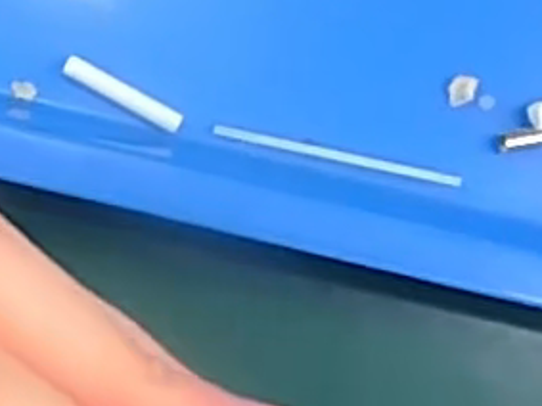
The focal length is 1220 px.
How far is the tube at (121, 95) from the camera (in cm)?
29.0
